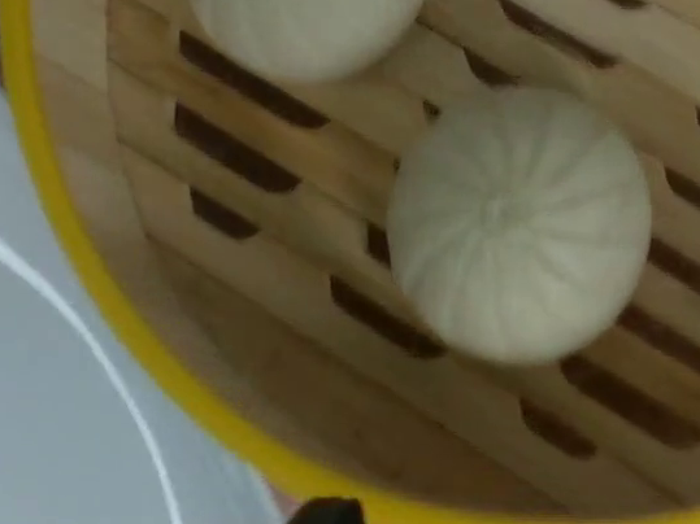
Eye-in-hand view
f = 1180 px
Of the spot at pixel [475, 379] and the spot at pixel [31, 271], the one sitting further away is the spot at pixel [31, 271].
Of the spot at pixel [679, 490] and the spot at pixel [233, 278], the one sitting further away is the spot at pixel [233, 278].
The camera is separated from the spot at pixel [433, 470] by 0.25 m.
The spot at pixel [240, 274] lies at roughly 0.27 m from the camera.
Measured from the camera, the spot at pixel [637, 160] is 0.24 m away.
